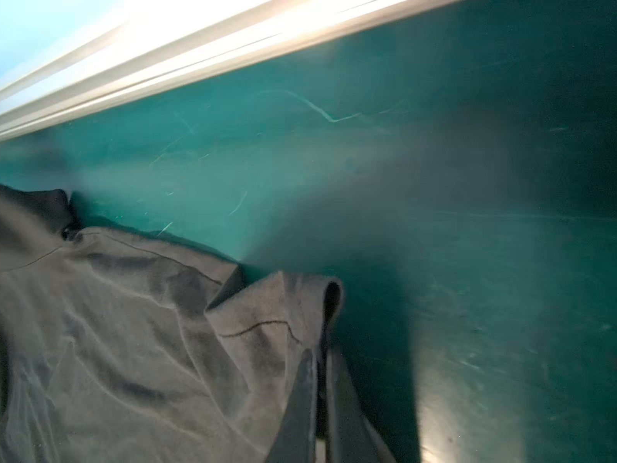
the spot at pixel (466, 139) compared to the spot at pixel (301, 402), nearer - the spot at pixel (301, 402)
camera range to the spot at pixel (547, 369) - 12.5 cm
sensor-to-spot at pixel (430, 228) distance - 14.6 cm
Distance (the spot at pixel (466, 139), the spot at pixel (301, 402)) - 14.1 cm
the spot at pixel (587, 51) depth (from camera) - 11.5 cm
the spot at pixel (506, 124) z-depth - 12.9 cm
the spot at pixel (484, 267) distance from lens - 13.5 cm
